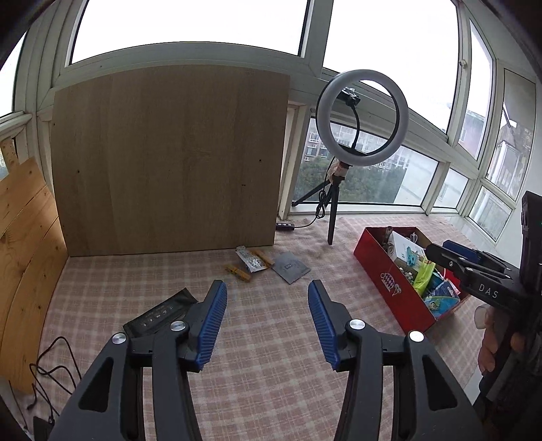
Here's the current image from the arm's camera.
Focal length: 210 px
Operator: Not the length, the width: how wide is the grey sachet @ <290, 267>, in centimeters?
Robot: 7.3 cm
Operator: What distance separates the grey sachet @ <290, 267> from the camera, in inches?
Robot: 18.0 in
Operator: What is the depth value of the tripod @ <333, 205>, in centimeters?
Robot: 53.7 cm
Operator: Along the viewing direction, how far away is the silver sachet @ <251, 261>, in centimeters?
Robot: 43.6 cm
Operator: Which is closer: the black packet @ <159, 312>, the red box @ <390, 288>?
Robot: the black packet
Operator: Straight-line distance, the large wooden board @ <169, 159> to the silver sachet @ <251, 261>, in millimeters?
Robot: 269 mm
